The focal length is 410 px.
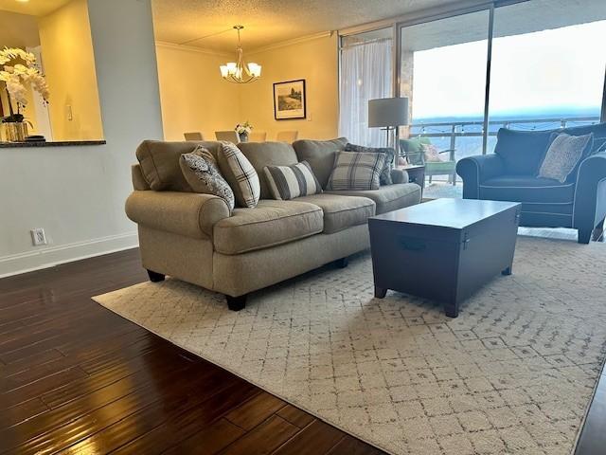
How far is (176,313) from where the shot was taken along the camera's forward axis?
2.27m

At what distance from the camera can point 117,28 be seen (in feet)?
12.2

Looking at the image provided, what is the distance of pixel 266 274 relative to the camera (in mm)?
2344

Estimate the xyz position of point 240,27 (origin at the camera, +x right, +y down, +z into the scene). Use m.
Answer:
(-0.88, -2.78, 5.69)

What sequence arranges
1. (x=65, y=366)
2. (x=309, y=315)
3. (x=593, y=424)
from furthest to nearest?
(x=309, y=315), (x=65, y=366), (x=593, y=424)

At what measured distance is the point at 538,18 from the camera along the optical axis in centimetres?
506

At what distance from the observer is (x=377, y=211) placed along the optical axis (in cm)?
322

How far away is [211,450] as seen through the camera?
1244 mm

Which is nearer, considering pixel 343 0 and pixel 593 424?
pixel 593 424

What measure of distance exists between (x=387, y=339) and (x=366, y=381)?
0.36 meters

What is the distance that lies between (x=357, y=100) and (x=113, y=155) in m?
3.64

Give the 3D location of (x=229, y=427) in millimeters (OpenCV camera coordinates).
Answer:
(-242, 659, 1348)

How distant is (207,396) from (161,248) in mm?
1333

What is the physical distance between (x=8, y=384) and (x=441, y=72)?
18.5ft

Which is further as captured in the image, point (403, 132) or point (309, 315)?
point (403, 132)

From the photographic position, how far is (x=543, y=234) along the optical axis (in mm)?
3822

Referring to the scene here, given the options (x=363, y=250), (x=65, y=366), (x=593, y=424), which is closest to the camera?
(x=593, y=424)

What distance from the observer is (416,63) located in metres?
5.75

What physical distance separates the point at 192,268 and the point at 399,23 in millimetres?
4663

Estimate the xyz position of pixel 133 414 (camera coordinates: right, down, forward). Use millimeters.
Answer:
(-596, 656, 1431)

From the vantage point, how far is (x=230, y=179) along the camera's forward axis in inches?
103

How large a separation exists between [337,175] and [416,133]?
280 cm

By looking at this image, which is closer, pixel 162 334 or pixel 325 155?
pixel 162 334
